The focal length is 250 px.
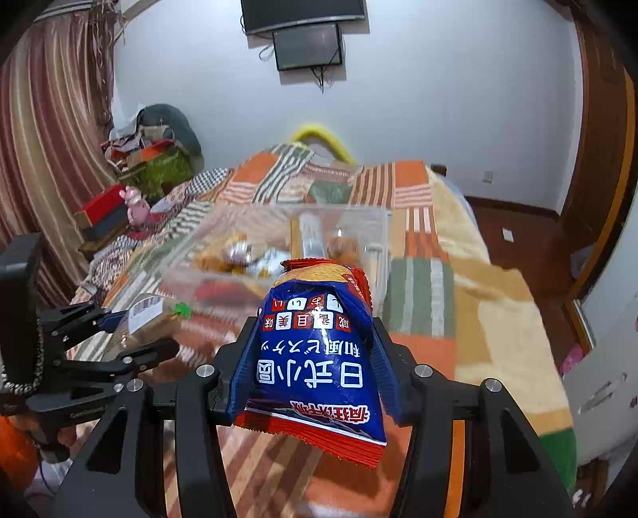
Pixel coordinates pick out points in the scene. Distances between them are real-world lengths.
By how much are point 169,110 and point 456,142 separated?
202.3 cm

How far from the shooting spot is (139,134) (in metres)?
1.320

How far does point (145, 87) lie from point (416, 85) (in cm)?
202.7

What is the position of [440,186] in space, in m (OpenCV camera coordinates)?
(0.343, -0.211, 0.572)

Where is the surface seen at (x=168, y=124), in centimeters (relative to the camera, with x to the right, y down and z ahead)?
(-103.9, -102.6, 135.6)

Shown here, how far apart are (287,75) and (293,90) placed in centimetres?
11.7

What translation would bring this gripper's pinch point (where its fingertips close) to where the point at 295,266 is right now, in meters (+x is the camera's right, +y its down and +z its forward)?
(-0.011, -0.036, 0.014)

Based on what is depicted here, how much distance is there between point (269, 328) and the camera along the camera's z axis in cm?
10.4

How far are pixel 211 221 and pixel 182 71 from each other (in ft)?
5.828

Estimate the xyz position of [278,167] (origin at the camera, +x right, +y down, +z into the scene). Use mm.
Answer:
(-112, -333, 792)

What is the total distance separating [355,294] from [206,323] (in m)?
0.234

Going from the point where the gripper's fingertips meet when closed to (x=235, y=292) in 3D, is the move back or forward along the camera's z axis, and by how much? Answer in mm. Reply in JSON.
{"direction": "forward", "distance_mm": 117}

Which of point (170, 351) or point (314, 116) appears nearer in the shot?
point (170, 351)

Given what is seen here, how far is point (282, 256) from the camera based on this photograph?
28.0 cm

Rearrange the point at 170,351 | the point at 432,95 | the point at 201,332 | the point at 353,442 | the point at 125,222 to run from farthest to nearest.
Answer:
the point at 432,95 → the point at 125,222 → the point at 201,332 → the point at 170,351 → the point at 353,442

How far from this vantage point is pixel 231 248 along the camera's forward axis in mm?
287

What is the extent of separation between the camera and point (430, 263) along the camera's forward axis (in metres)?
0.303

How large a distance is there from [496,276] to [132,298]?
58.4cm

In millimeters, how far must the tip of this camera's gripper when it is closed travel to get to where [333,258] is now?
173

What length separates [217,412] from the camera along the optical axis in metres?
0.062

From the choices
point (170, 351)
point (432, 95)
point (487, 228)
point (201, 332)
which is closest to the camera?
point (170, 351)

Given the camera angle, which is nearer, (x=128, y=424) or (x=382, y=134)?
(x=128, y=424)

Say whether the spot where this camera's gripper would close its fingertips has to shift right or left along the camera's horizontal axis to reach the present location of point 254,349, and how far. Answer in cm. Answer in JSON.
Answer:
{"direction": "left", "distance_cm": 2.5}

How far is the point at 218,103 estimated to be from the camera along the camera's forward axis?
54.18 inches

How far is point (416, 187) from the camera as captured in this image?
23.78 inches

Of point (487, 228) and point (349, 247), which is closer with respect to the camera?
point (349, 247)

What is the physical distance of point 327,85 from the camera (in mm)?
1229
